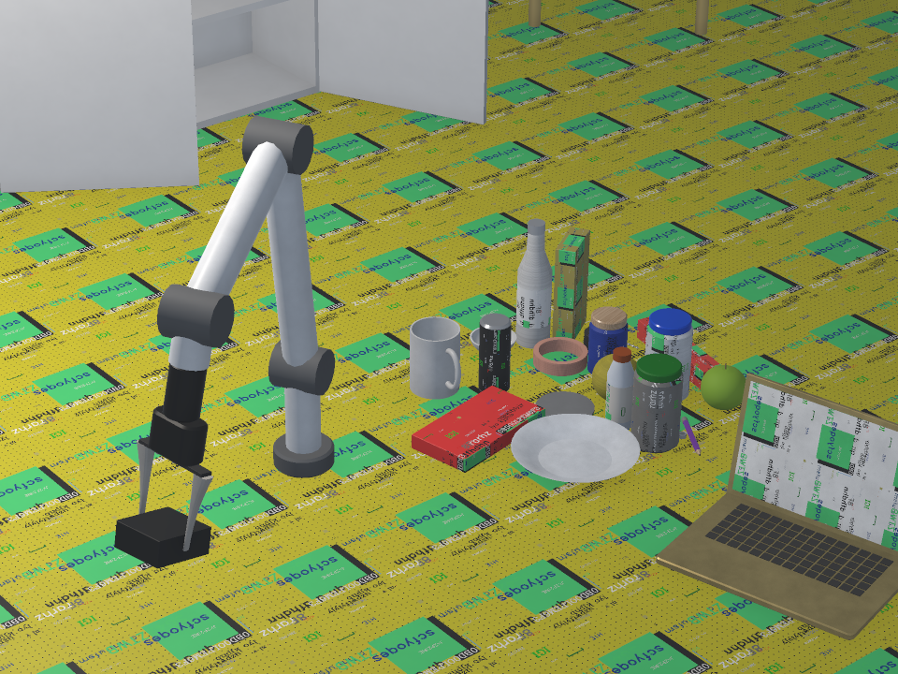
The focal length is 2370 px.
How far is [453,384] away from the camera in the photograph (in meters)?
3.981

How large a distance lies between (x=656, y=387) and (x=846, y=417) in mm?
341

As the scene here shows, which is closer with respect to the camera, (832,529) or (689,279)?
(832,529)

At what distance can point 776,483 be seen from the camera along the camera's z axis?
3664mm

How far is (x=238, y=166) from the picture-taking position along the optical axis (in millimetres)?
4757

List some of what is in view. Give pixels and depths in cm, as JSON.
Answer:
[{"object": "box", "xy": [161, 537], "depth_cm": 330.5}]

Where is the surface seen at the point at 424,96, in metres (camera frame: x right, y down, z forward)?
(-0.052, -0.504, 4.968)

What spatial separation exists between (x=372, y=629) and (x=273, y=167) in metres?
0.682

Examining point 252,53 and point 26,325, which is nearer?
point 26,325

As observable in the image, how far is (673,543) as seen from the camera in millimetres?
3597

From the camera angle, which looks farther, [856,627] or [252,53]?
[252,53]

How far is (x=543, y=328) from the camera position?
411.6 cm

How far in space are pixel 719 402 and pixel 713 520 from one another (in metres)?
0.325

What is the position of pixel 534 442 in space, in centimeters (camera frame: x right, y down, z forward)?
(13.9, 17.1, 384.6)

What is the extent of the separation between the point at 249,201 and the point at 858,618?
1.066 m

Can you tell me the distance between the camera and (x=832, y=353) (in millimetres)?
4128

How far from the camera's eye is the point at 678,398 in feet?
12.466

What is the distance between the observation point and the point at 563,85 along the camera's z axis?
5124 mm
